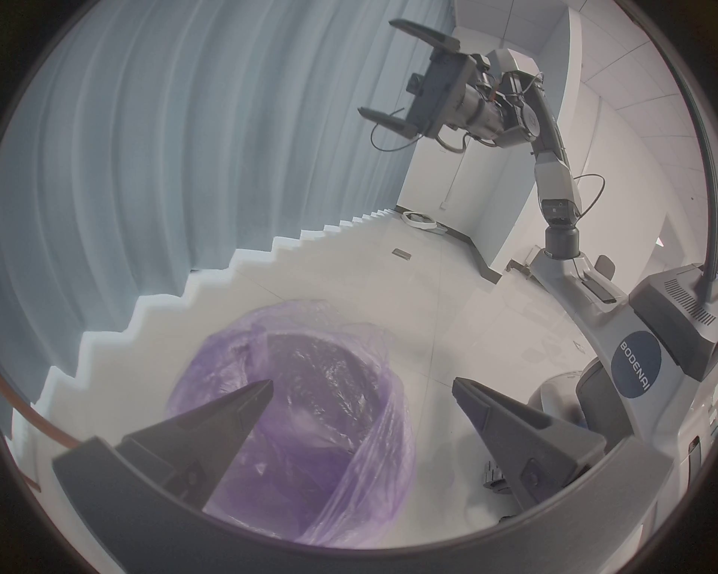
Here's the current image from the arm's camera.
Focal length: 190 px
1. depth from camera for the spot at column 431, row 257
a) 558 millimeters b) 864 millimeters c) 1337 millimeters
c)
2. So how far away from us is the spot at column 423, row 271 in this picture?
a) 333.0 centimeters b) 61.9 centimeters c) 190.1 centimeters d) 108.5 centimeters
d)
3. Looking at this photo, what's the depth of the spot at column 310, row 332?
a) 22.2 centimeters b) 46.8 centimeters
a)
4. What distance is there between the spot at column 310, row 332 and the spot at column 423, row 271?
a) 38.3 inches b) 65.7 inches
a)
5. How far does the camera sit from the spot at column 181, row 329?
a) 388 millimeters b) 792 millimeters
a)
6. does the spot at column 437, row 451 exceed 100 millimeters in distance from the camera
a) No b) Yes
b)
